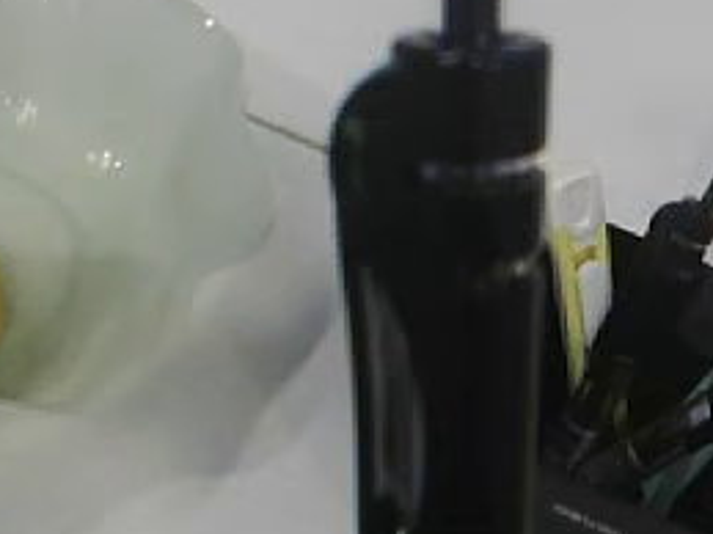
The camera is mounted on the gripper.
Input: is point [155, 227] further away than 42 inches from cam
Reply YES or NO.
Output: NO
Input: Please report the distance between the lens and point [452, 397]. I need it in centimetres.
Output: 9.5 centimetres
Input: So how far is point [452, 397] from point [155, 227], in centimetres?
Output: 37.3 centimetres
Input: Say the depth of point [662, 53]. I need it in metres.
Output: 0.532 metres
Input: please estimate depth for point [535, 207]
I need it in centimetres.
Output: 9.1 centimetres
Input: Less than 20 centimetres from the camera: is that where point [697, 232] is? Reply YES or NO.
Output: NO
